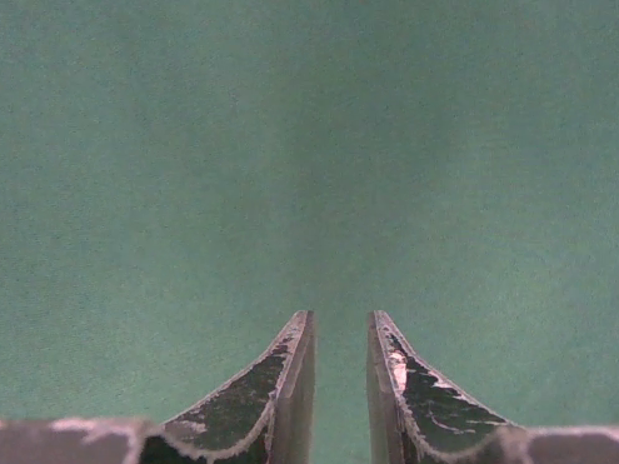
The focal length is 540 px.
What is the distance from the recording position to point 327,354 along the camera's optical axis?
25.5 cm

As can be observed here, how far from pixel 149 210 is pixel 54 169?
0.133ft

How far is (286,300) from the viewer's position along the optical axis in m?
0.25

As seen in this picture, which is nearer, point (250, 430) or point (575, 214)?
point (250, 430)

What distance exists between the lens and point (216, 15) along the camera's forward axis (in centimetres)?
22.6

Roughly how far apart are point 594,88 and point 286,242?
16.2cm

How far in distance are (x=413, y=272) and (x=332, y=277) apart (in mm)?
39

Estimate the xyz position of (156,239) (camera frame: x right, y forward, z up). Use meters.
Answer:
(-0.065, 0.238, -0.003)

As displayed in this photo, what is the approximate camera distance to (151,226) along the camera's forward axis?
0.779ft

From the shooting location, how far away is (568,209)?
0.26m

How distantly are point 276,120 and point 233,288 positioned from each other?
0.08m

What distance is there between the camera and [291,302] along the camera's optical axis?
249 mm

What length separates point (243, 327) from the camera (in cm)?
24.9

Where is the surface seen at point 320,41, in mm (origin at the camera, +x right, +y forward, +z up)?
(5, 232, 81)

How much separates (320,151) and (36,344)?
149 mm

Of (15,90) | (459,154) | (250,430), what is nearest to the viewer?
(250,430)

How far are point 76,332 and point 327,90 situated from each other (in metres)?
0.15

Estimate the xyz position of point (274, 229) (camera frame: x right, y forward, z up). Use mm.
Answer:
(-15, 243, 1)

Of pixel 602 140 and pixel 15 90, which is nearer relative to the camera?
pixel 15 90

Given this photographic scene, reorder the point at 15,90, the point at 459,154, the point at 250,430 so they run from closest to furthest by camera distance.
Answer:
the point at 250,430 → the point at 15,90 → the point at 459,154

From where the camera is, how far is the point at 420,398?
0.08 meters

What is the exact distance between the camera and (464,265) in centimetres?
25.5
